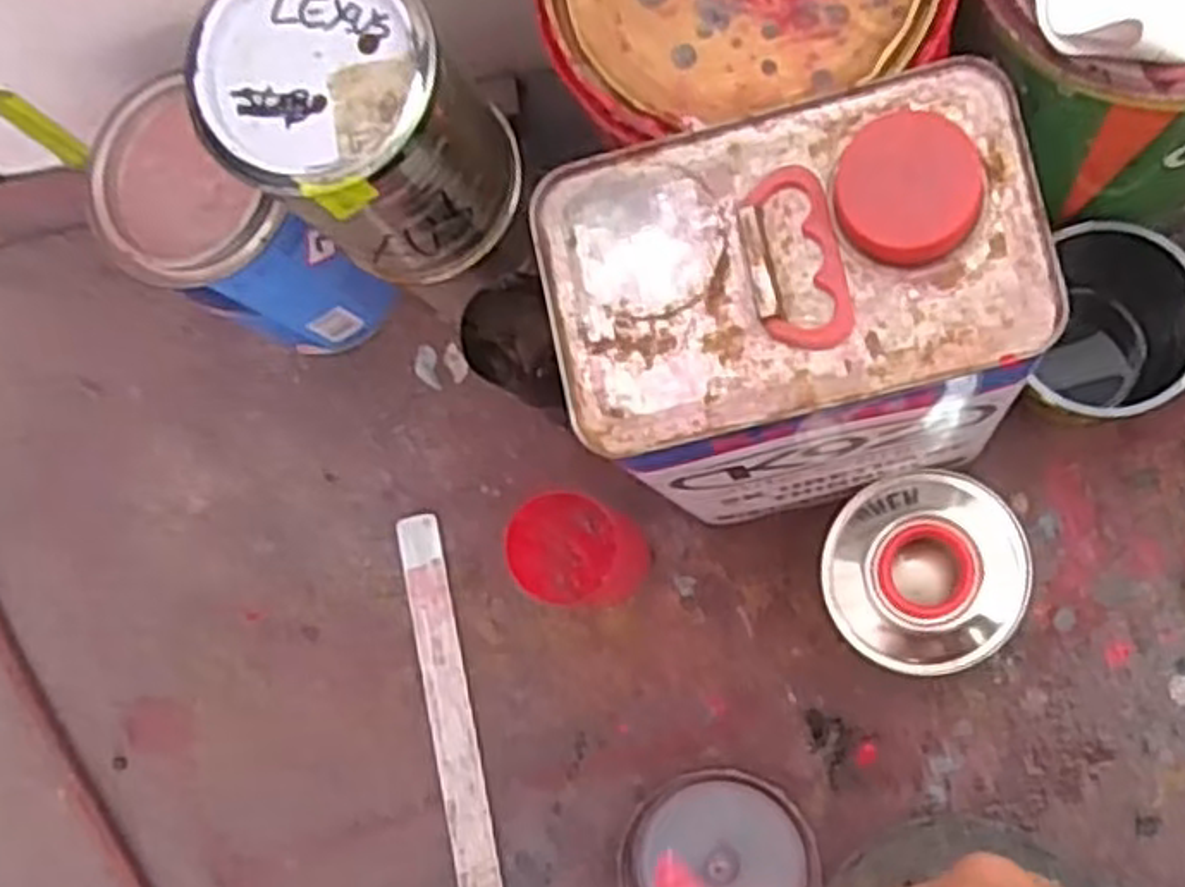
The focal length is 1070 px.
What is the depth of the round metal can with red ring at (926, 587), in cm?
54.8
